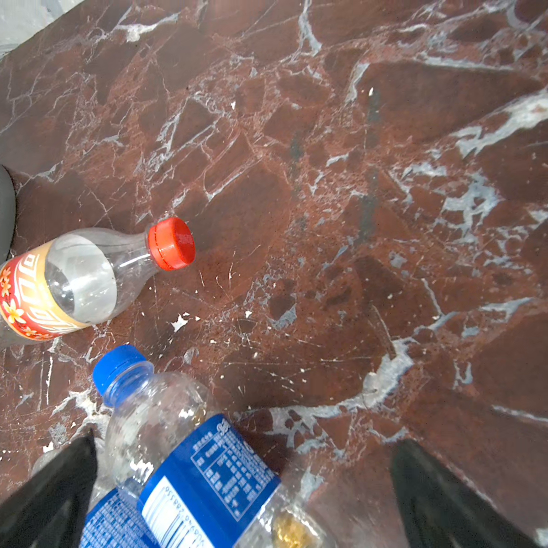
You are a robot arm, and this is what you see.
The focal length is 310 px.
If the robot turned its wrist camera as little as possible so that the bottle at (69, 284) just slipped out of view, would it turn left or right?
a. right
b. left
a.
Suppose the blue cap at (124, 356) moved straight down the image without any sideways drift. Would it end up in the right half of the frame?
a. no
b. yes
a.
